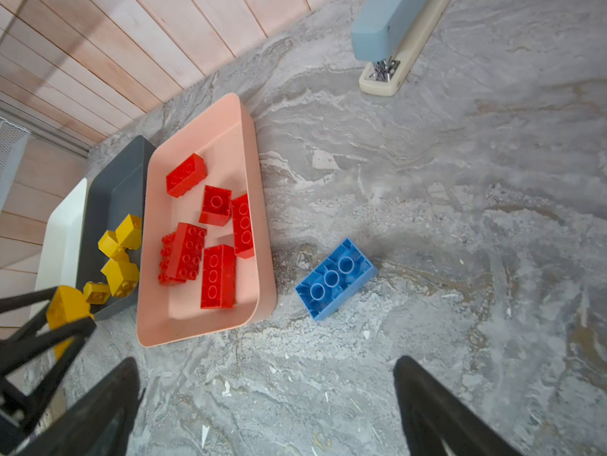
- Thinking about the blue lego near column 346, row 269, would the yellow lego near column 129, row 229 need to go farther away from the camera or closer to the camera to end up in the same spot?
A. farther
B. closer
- B. closer
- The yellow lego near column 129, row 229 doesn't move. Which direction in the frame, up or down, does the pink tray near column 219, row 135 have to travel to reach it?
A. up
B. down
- B. down
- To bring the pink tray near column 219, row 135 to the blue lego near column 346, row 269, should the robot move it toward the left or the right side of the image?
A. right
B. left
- A. right
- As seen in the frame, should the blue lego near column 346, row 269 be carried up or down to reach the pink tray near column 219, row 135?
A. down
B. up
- B. up
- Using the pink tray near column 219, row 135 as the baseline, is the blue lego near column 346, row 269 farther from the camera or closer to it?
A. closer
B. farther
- A. closer
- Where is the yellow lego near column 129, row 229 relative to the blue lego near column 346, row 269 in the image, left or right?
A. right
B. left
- B. left
